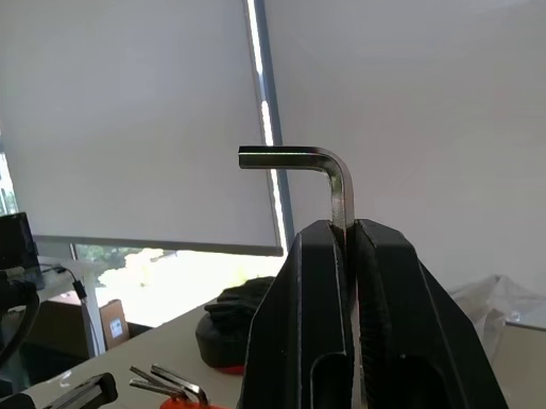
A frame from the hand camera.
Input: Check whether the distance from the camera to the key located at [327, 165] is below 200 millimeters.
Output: yes
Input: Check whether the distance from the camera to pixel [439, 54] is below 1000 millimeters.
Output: yes
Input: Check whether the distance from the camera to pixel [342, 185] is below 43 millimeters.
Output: no
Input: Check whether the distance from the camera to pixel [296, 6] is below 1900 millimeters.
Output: yes
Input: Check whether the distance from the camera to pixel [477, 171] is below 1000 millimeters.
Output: yes
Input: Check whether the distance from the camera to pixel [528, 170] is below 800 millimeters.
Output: yes
